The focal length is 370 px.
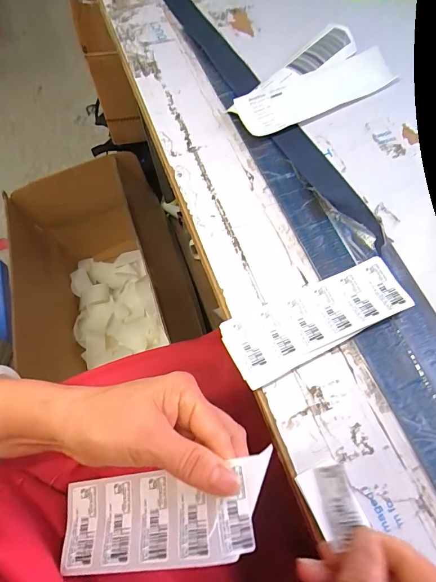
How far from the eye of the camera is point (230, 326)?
1.022ft

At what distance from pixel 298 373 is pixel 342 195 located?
7.46 inches

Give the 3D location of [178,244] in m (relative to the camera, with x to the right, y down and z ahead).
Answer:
(-0.103, -0.122, 0.966)

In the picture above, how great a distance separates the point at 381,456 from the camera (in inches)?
10.74

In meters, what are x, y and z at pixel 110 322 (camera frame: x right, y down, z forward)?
(-0.315, 0.092, 1.076)

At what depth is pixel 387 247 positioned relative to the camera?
1.144 feet

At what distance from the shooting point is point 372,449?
10.84 inches

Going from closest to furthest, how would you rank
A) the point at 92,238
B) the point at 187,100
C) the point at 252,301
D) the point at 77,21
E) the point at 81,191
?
the point at 252,301 → the point at 187,100 → the point at 77,21 → the point at 81,191 → the point at 92,238

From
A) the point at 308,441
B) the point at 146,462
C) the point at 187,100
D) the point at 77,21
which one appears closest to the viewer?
the point at 146,462

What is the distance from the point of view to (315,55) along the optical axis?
0.460 meters

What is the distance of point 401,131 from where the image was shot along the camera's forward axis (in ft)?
1.341

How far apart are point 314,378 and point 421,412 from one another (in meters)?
0.083

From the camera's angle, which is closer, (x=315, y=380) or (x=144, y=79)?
(x=315, y=380)

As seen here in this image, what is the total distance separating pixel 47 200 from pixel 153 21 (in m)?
0.549

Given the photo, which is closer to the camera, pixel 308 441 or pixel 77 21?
pixel 308 441

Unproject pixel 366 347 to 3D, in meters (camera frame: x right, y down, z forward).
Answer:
(0.124, 0.047, 0.307)

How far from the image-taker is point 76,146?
144.2 centimetres

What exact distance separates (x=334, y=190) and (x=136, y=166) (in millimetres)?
673

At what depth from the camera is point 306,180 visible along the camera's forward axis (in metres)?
0.382

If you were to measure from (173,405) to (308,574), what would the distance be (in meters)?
0.123

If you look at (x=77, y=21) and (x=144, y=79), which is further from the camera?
(x=77, y=21)

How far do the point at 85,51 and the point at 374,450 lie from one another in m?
0.925

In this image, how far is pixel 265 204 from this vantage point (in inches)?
14.92
